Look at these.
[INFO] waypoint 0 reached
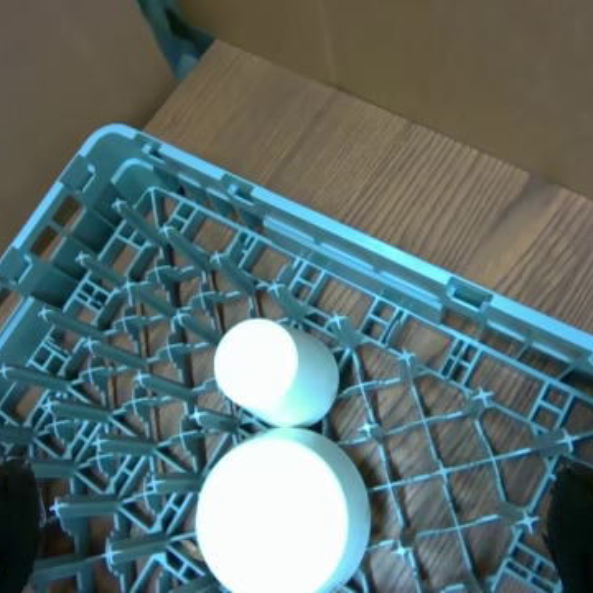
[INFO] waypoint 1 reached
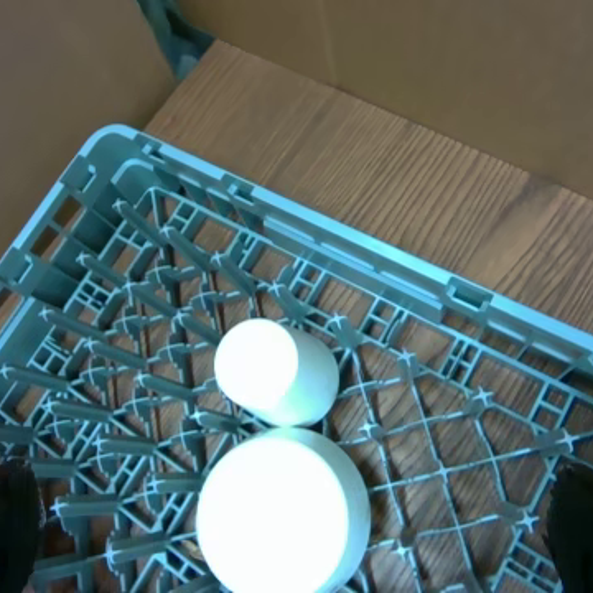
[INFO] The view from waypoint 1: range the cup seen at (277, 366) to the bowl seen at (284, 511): 9 centimetres
